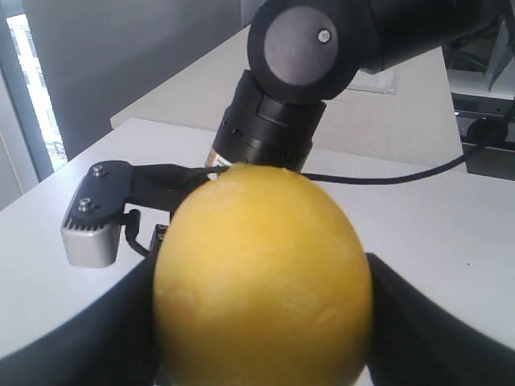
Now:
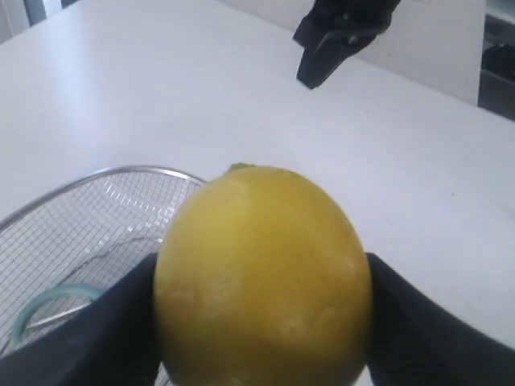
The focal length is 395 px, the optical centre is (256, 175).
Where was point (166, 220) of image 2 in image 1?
hidden
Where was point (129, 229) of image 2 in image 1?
hidden
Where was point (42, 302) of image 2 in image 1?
out of view
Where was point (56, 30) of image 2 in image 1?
[59, 180]
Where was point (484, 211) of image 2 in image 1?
[504, 271]
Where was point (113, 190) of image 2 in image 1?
hidden
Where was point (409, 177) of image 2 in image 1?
[417, 250]
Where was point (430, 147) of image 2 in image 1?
[431, 217]
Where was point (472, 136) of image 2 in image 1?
[470, 199]
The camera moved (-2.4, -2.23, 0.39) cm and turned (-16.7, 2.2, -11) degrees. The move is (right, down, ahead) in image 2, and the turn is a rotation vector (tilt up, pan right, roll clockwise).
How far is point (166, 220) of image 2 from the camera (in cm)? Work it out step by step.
In image 1: hidden, so can't triangulate
Depth: about 43.0 cm
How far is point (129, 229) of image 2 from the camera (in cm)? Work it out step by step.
In image 1: hidden, so can't triangulate
Depth: about 41.7 cm
